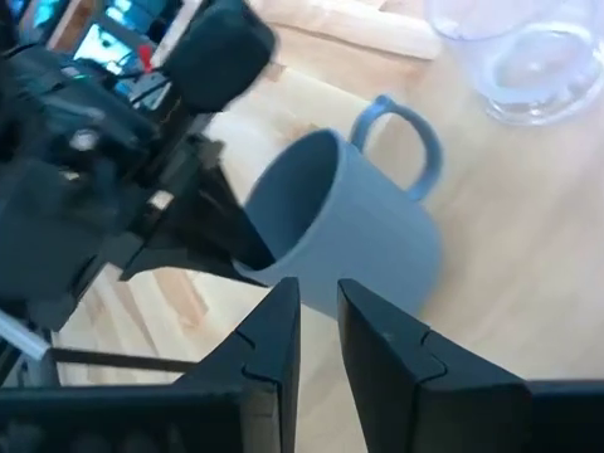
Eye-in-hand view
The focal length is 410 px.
Between the surface at [415, 279] and the surface at [500, 95], the more distant from the lens is the surface at [500, 95].
Weighing the surface at [590, 174] against the surface at [249, 24] for camera distance, the nearer is the surface at [249, 24].
Along the camera's viewing axis, the surface at [44, 317] is 0.20 meters out.
From the lens, the surface at [397, 271] is about 0.21 meters away.
